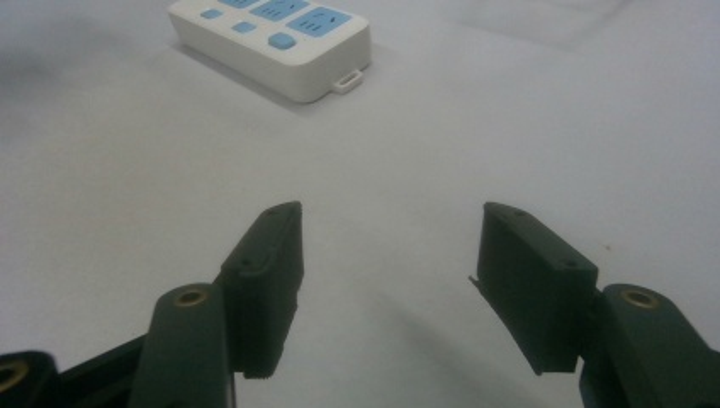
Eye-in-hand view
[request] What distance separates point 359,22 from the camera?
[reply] about 241 millimetres
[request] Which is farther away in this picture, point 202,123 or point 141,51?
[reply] point 141,51
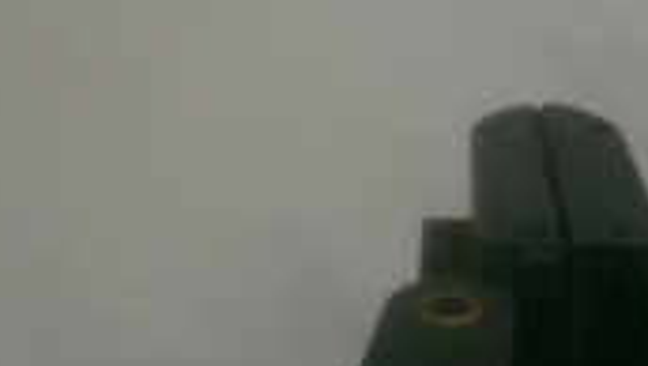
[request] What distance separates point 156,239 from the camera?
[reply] about 190 millimetres
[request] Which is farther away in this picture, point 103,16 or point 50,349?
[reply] point 103,16
